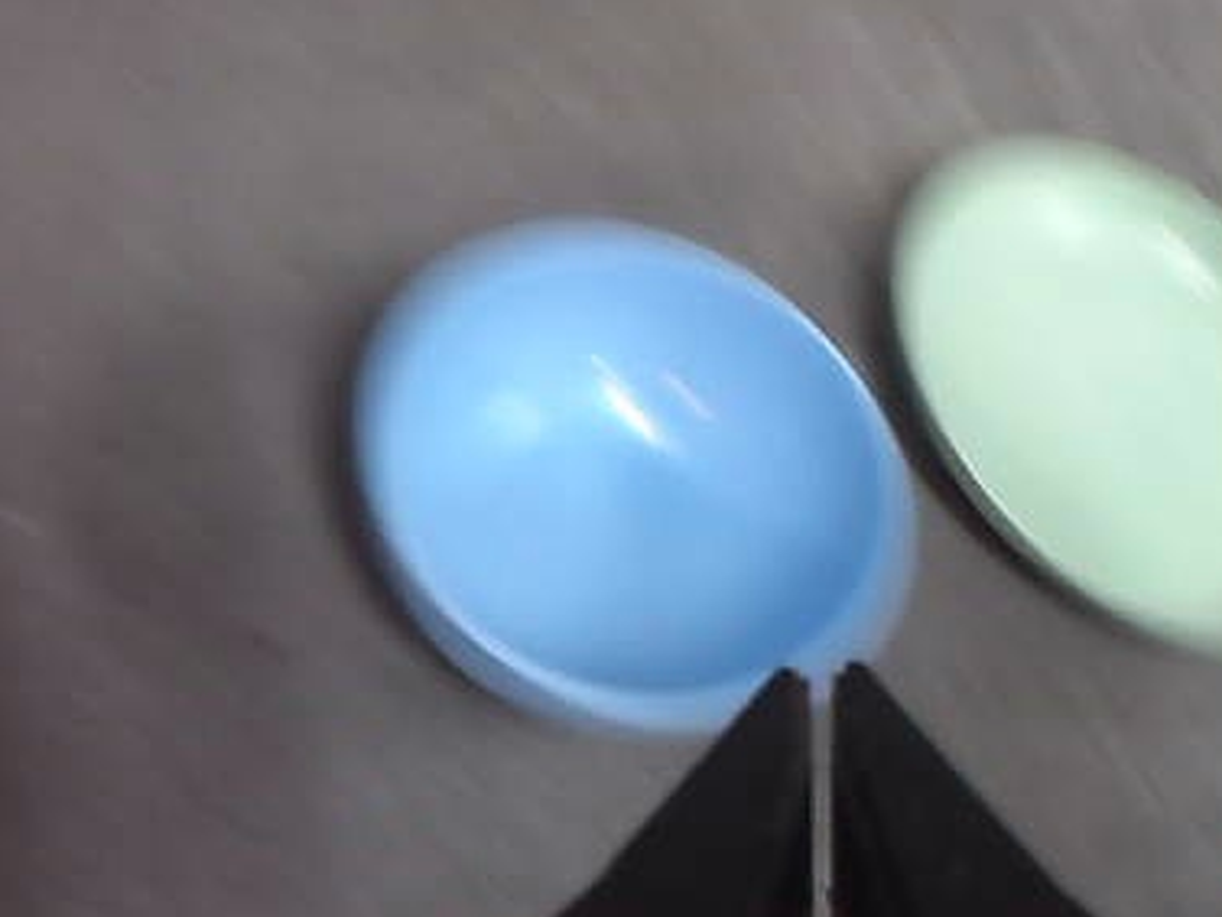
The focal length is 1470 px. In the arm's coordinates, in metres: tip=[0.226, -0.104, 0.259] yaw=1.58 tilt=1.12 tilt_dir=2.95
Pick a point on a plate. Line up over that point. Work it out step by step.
Plate: pixel (1152, 388)
Going straight down, the gripper lands: below the image
Offset right in the image ≈ 0.224 m
Offset up in the image ≈ 0.286 m
Image right, in the arm's axes = (cos(yaw), sin(yaw)) = (cos(1.58), sin(1.58)) = (-0.009, 1.000)
Image up, in the arm's axes = (-sin(yaw), cos(yaw)) = (-1.000, -0.009)
Move = offset right × image right + offset up × image up = 0.224 × (-0.009, 1.000) + 0.286 × (-1.000, -0.009) = (-0.288, 0.221) m
New position = tip + move = (0.226, -0.104) + (-0.288, 0.221) = (-0.062, 0.117) m
Length of the move = √((-0.288)² + 0.221²) = 0.363 m
Lined up already (within 0.02 m)? 0.363 ≥ 0.02, so no
